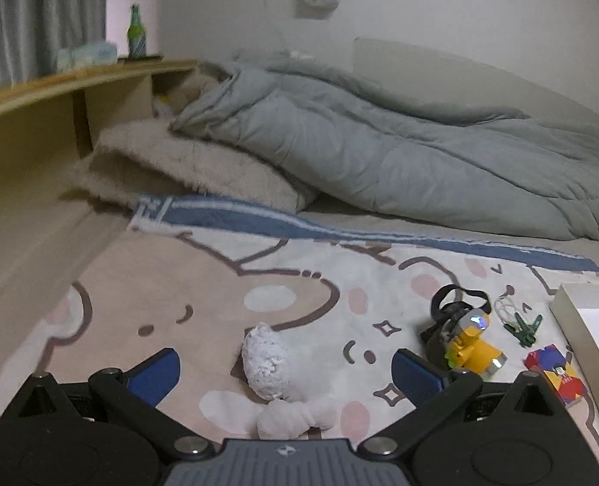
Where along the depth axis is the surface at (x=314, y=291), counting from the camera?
Maybe 41.1 cm.

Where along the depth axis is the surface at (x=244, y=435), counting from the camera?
Maybe 23.9 cm.

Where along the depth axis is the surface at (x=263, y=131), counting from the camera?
Maybe 54.6 cm.

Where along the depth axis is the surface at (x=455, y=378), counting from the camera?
Maybe 9.2 cm.

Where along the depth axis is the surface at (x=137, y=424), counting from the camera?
Maybe 6.1 cm.

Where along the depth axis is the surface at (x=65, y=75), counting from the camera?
Maybe 42.6 cm.

